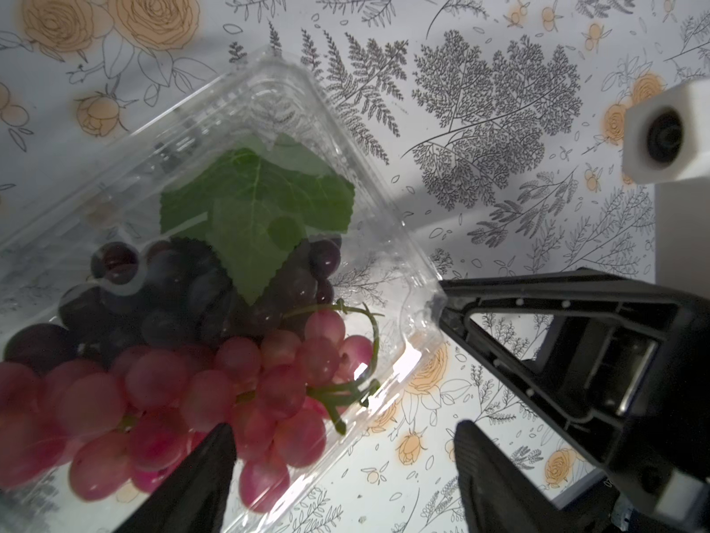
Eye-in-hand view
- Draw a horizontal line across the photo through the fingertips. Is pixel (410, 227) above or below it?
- In the photo, pixel (410, 227) is above the fingertips.
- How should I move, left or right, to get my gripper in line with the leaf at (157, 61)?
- Left, no doubt.
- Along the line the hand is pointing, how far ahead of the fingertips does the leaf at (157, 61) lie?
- About 11.2 centimetres along the axis.
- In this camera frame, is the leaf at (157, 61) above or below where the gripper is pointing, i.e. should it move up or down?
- Up from the camera's view.
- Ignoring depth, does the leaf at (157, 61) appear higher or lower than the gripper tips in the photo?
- The leaf at (157, 61) is higher in the photo.
